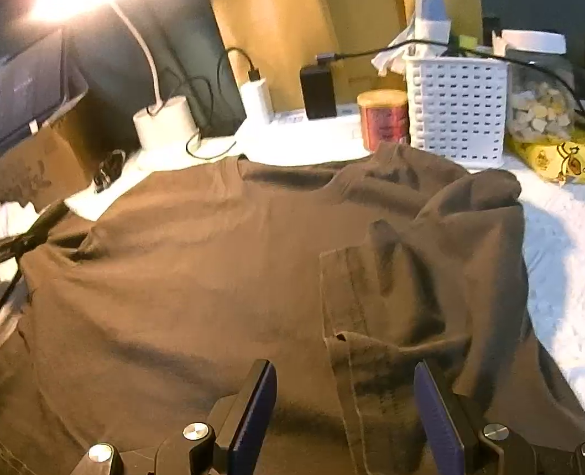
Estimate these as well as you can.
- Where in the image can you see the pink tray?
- I don't see the pink tray anywhere in the frame.
- Locate the white basket and estimate the distance from the camera (m).
- x=457, y=104, 0.27 m
- Locate a jar and estimate the distance from the camera (m).
- x=537, y=87, 0.23 m
